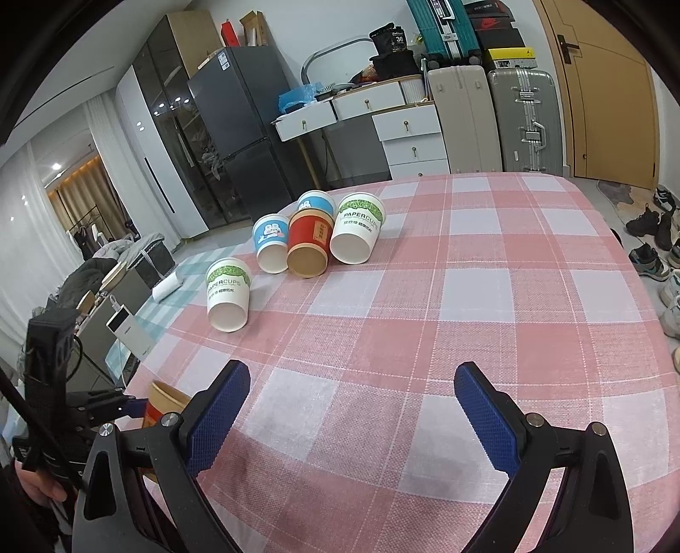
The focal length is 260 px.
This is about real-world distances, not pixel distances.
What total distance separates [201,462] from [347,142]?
2377 millimetres

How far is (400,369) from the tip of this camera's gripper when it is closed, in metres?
0.086

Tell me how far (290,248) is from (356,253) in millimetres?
87

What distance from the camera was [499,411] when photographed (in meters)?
0.069

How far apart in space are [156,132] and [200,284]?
2913 millimetres

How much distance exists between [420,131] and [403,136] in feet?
0.346

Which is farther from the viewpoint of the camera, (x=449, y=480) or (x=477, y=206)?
(x=477, y=206)

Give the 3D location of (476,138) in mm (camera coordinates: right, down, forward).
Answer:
(720, -862, 1148)

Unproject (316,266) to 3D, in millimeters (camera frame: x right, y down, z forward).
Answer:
(-42, -32, 336)

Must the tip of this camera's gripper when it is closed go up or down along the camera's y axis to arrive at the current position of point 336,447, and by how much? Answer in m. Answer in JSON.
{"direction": "down", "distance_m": 0.077}

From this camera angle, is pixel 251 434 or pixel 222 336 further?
pixel 222 336

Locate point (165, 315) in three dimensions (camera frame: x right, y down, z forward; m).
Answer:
(-0.585, 0.079, 0.681)

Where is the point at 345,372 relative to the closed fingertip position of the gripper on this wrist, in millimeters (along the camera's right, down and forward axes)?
(-4, 33, 87)

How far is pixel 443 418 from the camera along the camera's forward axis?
15.7 cm

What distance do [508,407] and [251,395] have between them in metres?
0.225

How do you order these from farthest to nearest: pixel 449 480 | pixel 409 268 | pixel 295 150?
pixel 295 150 > pixel 409 268 > pixel 449 480

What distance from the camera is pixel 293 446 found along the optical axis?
0.174m

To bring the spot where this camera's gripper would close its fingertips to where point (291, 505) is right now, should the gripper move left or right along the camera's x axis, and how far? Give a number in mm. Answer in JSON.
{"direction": "left", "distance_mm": 41}

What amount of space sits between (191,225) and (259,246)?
348.3 cm

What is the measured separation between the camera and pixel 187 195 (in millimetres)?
2651

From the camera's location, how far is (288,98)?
5.081 feet

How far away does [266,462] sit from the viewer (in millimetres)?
167

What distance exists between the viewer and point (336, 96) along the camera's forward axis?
124.7 centimetres

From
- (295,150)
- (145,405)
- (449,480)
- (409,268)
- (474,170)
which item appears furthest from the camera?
(295,150)

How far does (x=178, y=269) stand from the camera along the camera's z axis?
3.255 feet

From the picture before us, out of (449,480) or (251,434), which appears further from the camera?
(251,434)

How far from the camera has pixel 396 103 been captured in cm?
118.2
